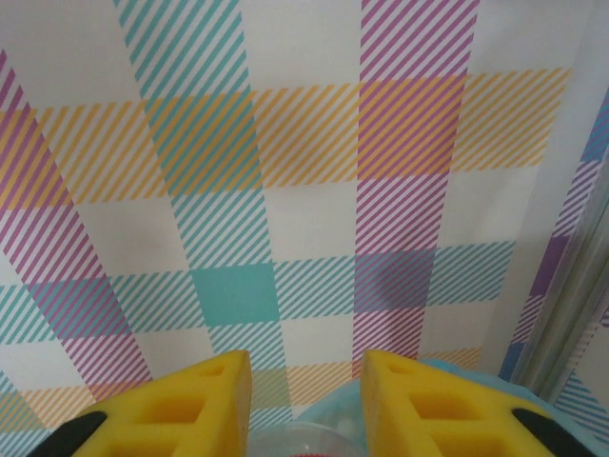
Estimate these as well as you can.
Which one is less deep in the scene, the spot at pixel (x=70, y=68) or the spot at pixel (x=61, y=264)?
The spot at pixel (x=70, y=68).
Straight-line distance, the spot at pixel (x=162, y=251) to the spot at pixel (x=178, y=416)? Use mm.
327 mm.
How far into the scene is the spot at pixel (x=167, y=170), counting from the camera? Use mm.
330 mm.
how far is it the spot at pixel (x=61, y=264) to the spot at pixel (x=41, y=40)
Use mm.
211 mm.
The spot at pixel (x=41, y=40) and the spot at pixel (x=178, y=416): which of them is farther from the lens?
The spot at pixel (x=41, y=40).
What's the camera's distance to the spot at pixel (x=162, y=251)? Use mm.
377 mm.
